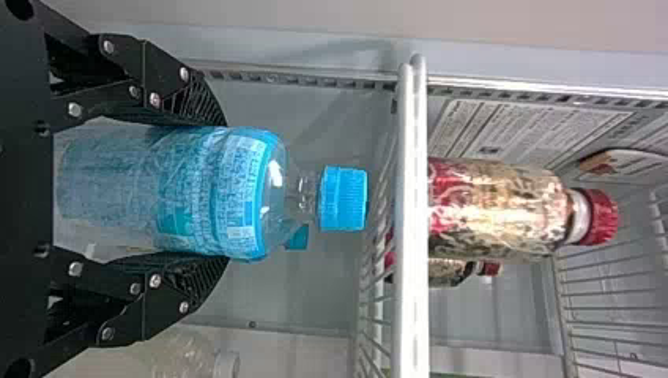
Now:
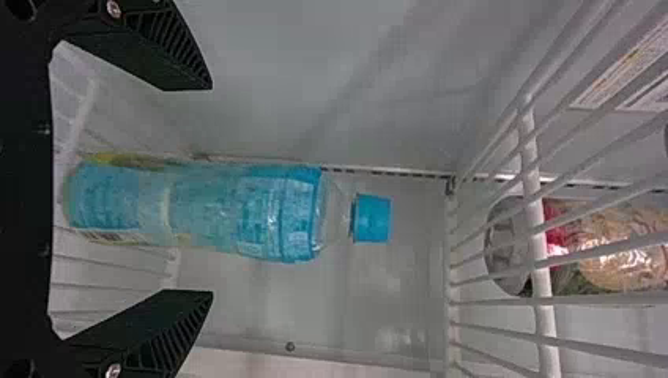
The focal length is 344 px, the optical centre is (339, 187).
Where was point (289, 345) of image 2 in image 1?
[251, 323]
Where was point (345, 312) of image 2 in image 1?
[293, 299]
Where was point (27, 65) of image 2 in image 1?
on the gripper
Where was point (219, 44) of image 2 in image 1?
hidden
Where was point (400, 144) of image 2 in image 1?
hidden
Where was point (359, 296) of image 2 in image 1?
[304, 287]
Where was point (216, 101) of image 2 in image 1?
hidden
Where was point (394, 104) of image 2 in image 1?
[316, 162]
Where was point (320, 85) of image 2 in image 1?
hidden
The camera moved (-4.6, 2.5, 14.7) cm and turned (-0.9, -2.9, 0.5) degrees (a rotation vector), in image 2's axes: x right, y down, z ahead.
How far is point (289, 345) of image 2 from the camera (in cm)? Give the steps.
In image 1: (251, 323)
Lens distortion: small
Without the rotation = (251, 323) rotated by (0.9, 2.9, -0.5) degrees = (271, 316)
Parallax in y = 316 - 345 = -29 px
Pixels from centre = 316 - 187 = 129 px
Depth = (focal length * move down - pixels from centre * move ahead) / parallax = (344 * 2.5 - 129 * 14.7) / (-29) = (860 - 1896.3) / (-29) = -1036.3 / (-29) = 35.7 cm
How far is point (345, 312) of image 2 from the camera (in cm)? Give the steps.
In image 1: (293, 299)
Lens distortion: small
Without the rotation = (293, 299) rotated by (0.9, 2.9, -0.5) degrees = (312, 293)
Parallax in x = 312 - 345 = -33 px
Pixels from centre = 312 - 339 = -27 px
Depth = (focal length * move right - pixels from centre * move ahead) / parallax = (344 * (-4.6) - (-27) * 14.7) / (-33) = (-1582.4 - (-396.9)) / (-33) = -1185.5 / (-33) = 35.9 cm
